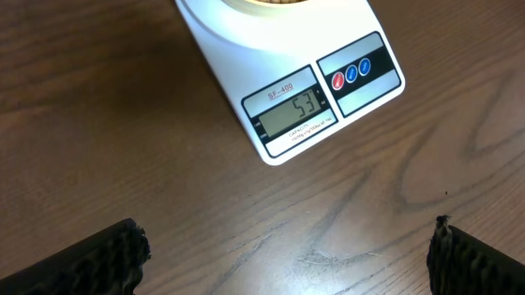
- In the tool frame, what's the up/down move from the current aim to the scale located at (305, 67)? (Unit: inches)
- 0.4 inches up
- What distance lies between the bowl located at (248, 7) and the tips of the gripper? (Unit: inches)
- 6.3 inches
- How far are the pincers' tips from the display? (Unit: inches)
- 6.7 inches
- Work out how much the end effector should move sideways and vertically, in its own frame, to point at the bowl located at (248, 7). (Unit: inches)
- 1.1 inches left, 2.4 inches up
